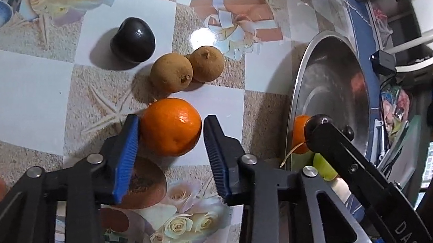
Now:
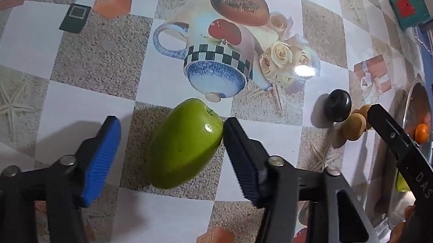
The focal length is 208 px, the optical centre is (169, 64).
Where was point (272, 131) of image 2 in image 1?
[31, 64]
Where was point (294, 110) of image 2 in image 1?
[63, 43]
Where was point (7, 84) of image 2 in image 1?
out of view
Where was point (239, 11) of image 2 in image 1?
out of view
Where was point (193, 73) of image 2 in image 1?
out of view
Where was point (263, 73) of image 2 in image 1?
[30, 4]
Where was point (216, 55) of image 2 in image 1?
out of view
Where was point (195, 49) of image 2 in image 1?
out of view
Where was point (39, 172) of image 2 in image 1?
on the gripper
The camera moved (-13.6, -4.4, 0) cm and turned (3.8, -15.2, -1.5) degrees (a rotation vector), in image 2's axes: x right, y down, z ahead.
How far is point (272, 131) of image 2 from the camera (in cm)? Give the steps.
Match in image 1: (31, 64)
Lens distortion: too large to triangulate
Depth by eye ~ 13.7 cm
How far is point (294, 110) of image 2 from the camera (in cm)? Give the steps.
Match in image 1: (63, 43)
Lens distortion: too large to triangulate
Depth by eye ~ 14.2 cm
